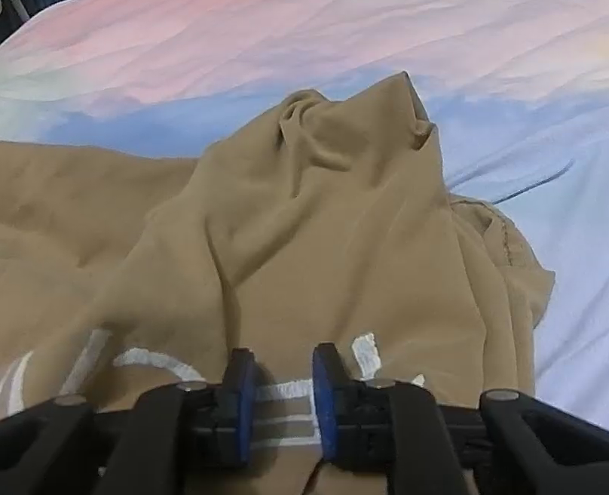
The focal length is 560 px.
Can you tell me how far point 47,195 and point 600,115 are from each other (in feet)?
0.812

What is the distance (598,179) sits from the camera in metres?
0.206

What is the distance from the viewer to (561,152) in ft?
0.729

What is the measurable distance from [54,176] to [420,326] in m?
0.154

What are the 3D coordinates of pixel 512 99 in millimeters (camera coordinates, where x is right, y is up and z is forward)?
(103, 72, 258)

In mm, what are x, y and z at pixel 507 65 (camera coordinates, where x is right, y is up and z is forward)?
(113, 100, 286)

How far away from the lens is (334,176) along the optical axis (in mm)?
193

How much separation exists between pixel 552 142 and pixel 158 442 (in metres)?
0.212

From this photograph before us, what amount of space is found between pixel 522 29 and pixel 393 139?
0.632ft

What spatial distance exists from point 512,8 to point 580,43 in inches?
2.88

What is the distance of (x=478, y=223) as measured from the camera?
169mm

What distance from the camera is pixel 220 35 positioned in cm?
38.8

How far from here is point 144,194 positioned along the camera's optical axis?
0.672ft

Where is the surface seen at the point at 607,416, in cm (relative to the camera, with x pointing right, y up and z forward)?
(8.8, -4.9, 14.0)

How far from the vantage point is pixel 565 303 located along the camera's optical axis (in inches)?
6.68

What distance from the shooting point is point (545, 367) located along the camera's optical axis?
155 millimetres

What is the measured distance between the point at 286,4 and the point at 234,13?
0.042 meters

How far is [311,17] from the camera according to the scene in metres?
0.387

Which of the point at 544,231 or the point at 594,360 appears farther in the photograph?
the point at 544,231

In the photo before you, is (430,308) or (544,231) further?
(544,231)
